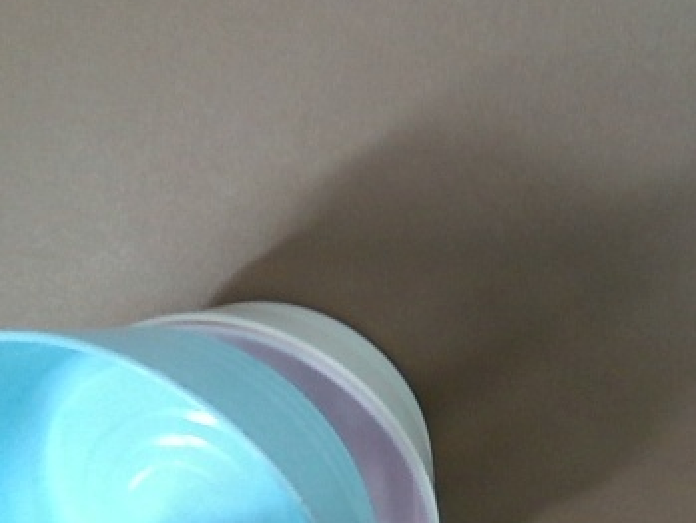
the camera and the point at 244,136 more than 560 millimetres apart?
nope
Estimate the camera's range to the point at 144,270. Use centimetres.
24.5 centimetres
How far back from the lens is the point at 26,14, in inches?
9.3 inches
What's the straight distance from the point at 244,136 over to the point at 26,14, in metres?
0.074 metres
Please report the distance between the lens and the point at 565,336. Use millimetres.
211 millimetres
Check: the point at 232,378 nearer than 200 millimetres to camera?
yep
